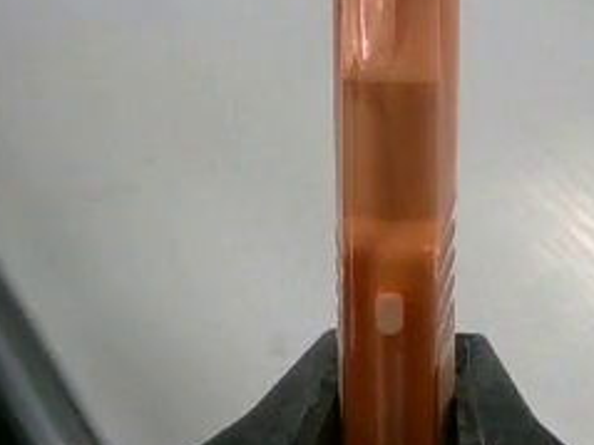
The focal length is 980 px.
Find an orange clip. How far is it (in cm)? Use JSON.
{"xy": [396, 140], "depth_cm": 10.2}
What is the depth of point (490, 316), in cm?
35.3
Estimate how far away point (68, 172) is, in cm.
46.4
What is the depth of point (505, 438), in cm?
10.0
